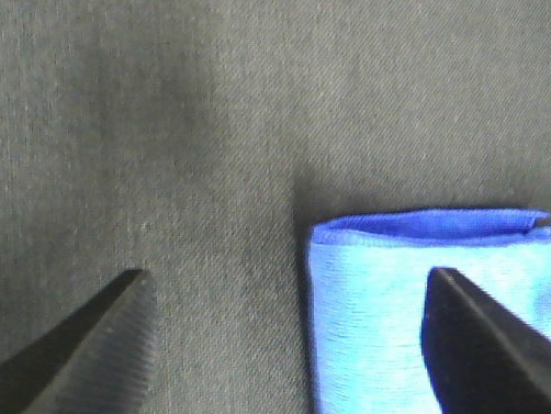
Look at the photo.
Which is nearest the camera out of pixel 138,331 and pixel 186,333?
Closer: pixel 138,331
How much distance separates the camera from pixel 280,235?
About 24.6 cm from the camera.
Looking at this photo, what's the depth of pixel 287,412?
Approximately 24.8 cm.
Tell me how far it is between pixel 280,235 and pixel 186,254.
About 4.3 cm.
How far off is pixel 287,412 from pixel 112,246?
It comes to 10.6 cm.
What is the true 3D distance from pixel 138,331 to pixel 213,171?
Somewhere around 13.1 cm.
